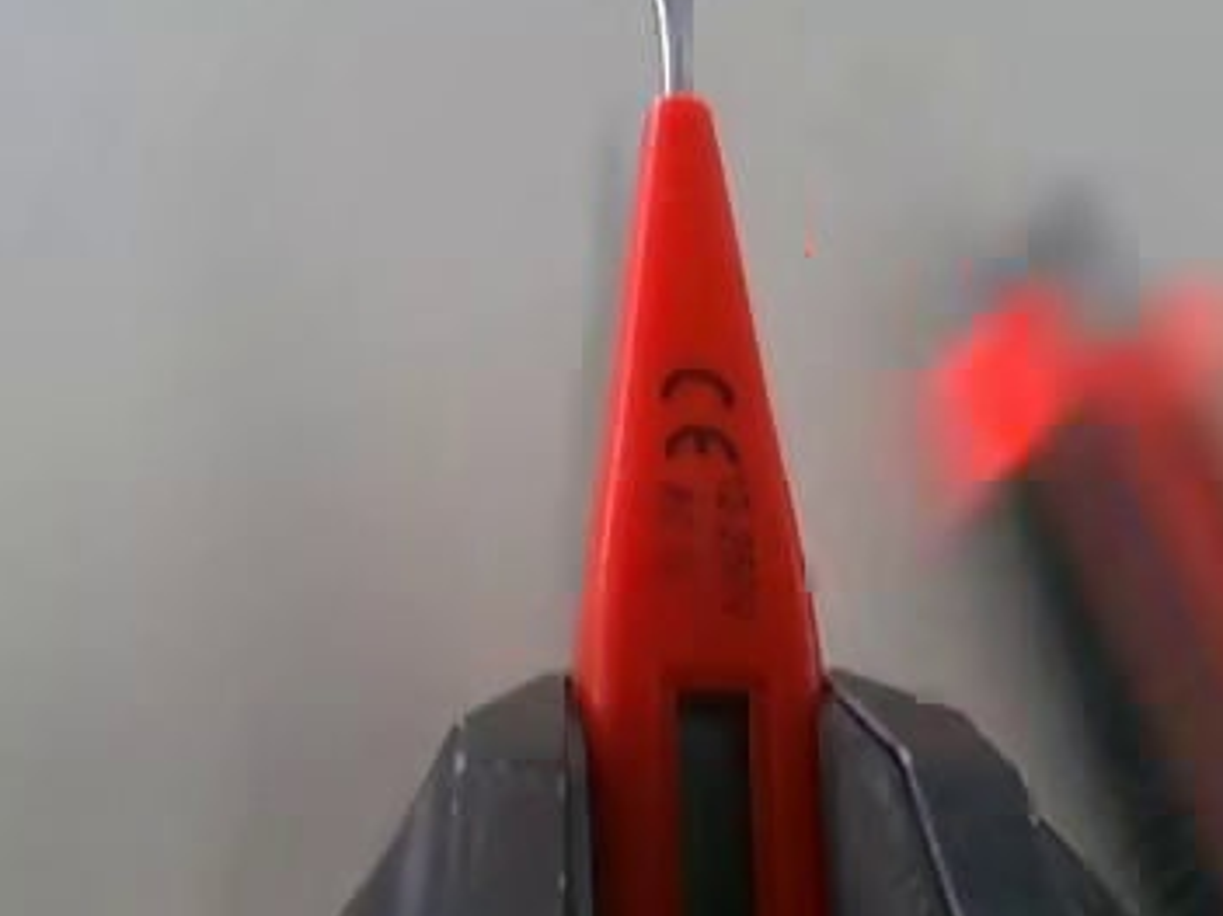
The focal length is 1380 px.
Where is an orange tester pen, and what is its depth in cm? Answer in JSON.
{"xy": [695, 611], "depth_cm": 8.9}
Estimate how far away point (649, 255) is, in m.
0.100
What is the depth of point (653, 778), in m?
0.086
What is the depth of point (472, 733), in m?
0.088
